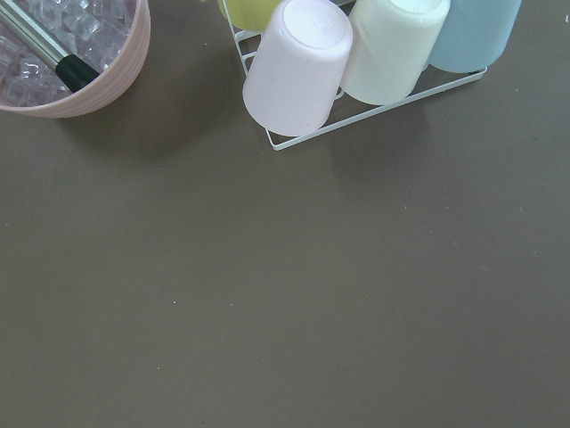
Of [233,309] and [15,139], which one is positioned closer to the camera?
[233,309]

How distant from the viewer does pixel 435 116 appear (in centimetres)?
41.7

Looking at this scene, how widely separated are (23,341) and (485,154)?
50.0 centimetres

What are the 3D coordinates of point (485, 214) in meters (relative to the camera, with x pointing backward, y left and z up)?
(-0.401, -0.194, 0.002)

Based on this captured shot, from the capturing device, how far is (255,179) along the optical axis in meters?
0.423

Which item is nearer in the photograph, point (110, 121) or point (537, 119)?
point (537, 119)

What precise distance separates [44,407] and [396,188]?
412 mm

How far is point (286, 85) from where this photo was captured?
0.290m

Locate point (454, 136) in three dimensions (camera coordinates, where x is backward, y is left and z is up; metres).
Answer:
(-0.413, -0.169, 0.079)

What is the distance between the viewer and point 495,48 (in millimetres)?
315

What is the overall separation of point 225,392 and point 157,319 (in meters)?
0.098

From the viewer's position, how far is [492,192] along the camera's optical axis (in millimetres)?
403

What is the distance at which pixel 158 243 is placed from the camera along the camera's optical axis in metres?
0.422

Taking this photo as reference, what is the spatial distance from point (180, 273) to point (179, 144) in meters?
0.133

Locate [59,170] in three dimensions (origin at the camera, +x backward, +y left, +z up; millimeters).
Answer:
(-440, 240, 49)

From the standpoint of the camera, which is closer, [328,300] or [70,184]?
[328,300]

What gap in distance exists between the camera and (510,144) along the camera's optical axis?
408 mm

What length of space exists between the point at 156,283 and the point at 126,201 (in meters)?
0.091

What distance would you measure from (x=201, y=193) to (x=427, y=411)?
0.301 metres

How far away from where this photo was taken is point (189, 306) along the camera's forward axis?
16.18 inches

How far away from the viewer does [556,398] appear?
0.375 metres
